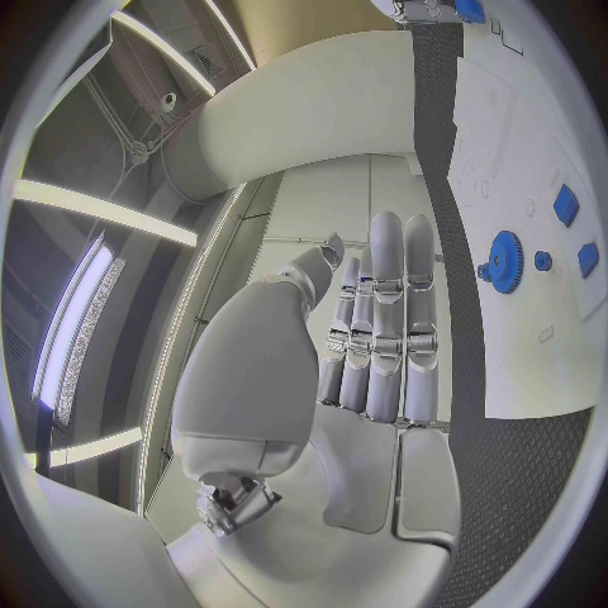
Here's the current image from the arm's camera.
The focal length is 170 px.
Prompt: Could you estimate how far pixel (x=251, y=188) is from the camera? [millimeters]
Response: Roughly 2350 mm from the viewpoint.

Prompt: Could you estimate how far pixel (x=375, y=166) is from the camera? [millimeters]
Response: Roughly 1369 mm from the viewpoint.

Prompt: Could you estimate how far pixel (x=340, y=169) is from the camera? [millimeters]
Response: Roughly 1447 mm from the viewpoint.

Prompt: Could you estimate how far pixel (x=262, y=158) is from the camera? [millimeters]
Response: Roughly 1362 mm from the viewpoint.

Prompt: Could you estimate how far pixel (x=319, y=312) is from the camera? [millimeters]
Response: Roughly 1039 mm from the viewpoint.

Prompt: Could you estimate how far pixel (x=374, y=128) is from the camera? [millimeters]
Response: Roughly 1044 mm from the viewpoint.

